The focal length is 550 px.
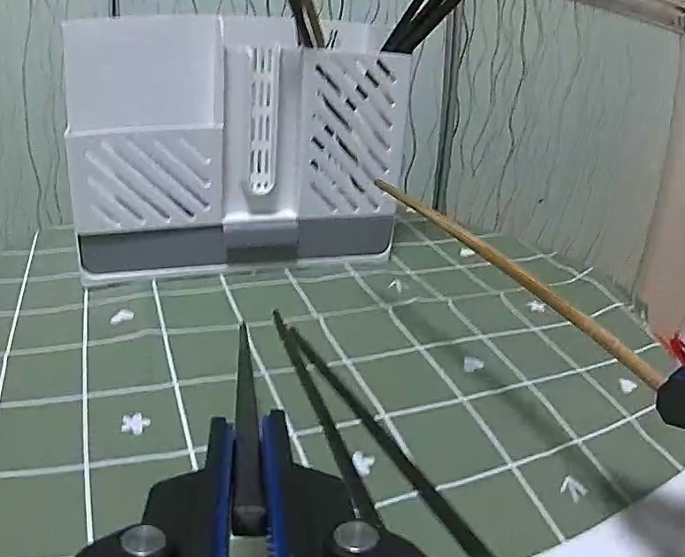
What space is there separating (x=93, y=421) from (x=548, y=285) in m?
0.358

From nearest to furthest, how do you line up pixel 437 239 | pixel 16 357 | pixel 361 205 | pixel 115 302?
pixel 16 357 → pixel 115 302 → pixel 361 205 → pixel 437 239

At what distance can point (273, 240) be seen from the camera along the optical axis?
383 millimetres

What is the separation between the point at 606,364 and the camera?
1.102 feet

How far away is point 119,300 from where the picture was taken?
0.341 m

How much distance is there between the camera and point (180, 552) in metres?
0.075

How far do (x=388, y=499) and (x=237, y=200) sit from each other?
0.235m

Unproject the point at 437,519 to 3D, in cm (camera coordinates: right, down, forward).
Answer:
(4.4, 10.1, 21.6)

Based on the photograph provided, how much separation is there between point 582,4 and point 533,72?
0.471ft

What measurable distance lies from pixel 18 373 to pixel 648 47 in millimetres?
937

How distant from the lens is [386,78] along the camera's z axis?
0.368 metres

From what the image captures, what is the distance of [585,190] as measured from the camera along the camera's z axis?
32.29 inches

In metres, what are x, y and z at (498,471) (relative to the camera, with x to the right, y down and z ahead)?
(0.078, 0.090, 0.245)

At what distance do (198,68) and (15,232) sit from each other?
55.7cm

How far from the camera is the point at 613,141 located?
792mm

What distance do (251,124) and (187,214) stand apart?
75 mm

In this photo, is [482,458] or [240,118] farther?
[240,118]

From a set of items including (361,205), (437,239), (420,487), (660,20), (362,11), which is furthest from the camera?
(660,20)

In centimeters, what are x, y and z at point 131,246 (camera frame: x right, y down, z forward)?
(-14.4, -2.3, 35.5)

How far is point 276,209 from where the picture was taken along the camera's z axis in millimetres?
392

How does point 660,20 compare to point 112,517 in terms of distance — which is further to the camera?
point 660,20

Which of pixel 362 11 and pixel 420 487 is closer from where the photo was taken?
pixel 420 487

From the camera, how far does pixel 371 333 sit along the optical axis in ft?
1.117
